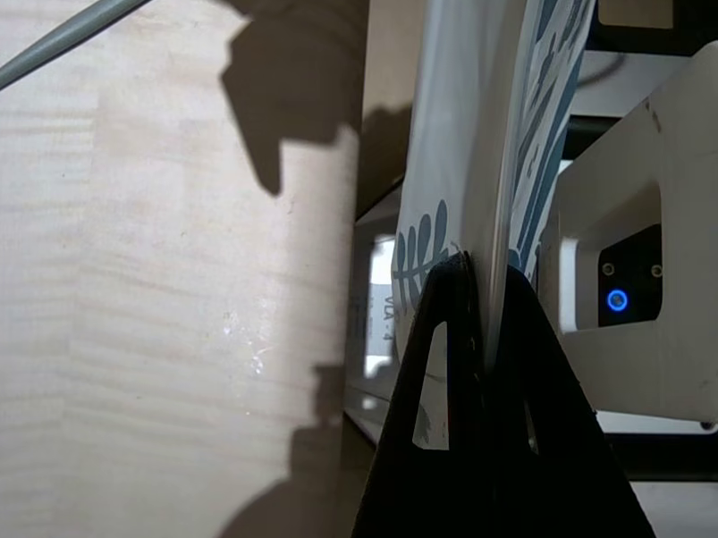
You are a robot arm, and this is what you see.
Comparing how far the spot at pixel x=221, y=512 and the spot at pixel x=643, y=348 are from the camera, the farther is the spot at pixel x=221, y=512.
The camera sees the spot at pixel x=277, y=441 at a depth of 29.1 centimeters.
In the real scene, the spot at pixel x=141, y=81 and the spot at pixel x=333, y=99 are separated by 9.7 centimeters, point to point.
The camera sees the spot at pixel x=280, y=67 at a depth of 31.8 centimeters.
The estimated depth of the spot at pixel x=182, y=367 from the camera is 29.4 centimeters.
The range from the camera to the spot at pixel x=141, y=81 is 31.4 centimeters.
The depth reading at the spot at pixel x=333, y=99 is 32.1 centimeters.
